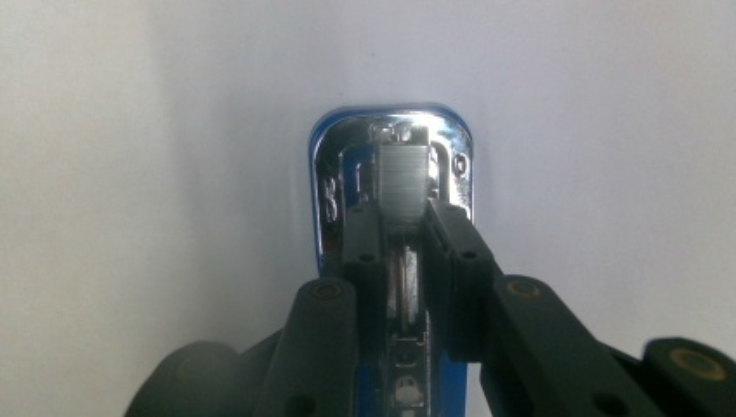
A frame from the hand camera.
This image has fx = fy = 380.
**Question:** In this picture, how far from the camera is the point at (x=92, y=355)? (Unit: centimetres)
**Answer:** 14.8 cm.

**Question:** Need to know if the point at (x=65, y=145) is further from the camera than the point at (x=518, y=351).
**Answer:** Yes.

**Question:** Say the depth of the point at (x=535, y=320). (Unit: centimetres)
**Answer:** 6.1 cm.

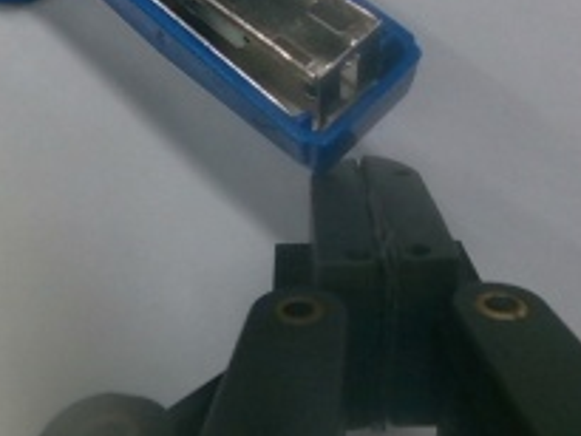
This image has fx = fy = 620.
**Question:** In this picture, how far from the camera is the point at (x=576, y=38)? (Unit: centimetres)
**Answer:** 12.8 cm.

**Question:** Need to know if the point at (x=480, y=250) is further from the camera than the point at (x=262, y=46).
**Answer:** Yes.

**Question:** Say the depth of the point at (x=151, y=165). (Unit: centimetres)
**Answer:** 12.2 cm.

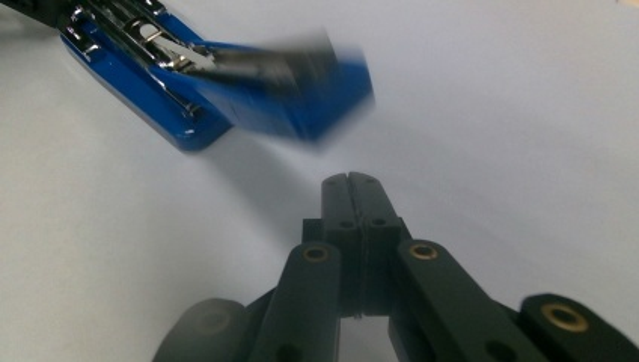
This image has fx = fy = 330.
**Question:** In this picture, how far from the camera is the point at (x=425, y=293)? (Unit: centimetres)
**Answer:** 5.8 cm.

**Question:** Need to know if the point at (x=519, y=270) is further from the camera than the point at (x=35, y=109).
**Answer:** No.

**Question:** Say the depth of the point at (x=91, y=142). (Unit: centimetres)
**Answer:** 16.3 cm.

